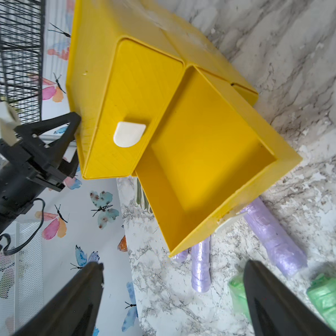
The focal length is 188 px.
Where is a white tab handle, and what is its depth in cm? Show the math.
Pixel: (130, 133)
Edges: (114, 133), (140, 137)
Apparent size = sqrt((140 - 114)^2 + (137 - 133)^2) = 26 px
Real size ≈ 3.3 cm
Distance = focal length * real size / apparent size = 188 * 3.3 / 26 = 23.9 cm
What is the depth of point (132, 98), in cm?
20.1
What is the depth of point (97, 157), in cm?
24.8
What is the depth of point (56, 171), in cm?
26.9
